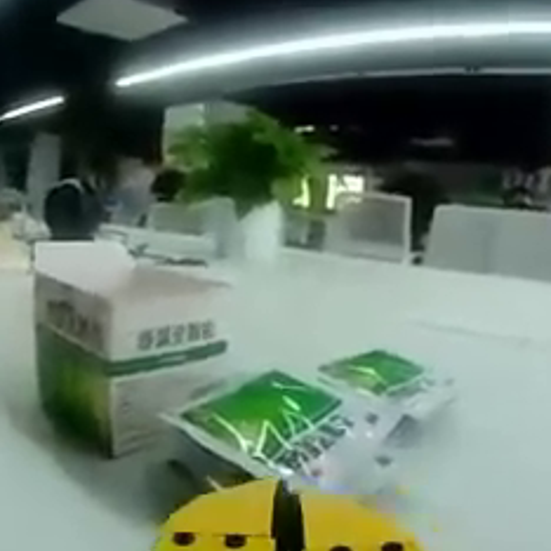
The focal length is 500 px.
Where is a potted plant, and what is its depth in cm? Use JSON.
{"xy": [248, 161], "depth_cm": 97.5}
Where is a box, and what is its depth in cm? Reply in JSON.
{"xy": [133, 337], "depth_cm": 20.5}
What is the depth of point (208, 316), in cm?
24.2
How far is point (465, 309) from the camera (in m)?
0.651
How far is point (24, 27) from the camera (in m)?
3.703
